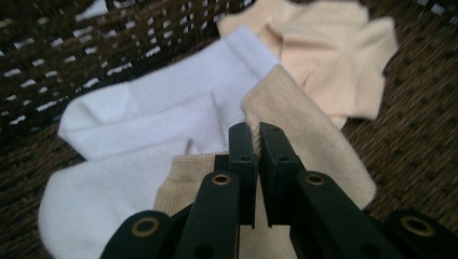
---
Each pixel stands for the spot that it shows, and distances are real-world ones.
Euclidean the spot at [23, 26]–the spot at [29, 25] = 2 millimetres
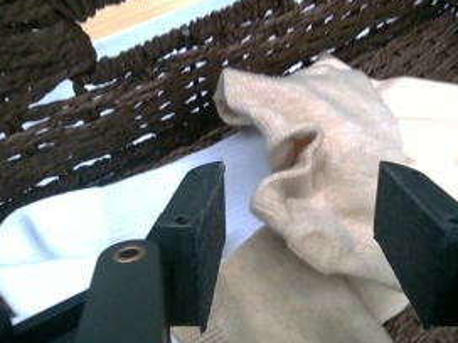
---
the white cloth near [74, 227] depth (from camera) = 175 millimetres
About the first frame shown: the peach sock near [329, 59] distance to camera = 169 millimetres
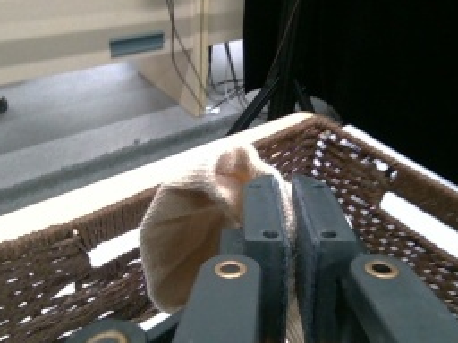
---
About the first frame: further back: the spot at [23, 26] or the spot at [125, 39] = the spot at [125, 39]
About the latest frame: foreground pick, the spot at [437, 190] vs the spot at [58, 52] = the spot at [437, 190]
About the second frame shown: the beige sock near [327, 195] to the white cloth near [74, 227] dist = 116 millimetres
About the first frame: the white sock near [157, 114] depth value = 144 millimetres
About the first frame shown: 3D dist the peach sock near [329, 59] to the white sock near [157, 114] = 126 millimetres
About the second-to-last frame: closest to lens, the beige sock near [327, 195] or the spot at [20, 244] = the beige sock near [327, 195]
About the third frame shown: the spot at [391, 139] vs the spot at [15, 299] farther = the spot at [391, 139]
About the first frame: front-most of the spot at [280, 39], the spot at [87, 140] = the spot at [87, 140]
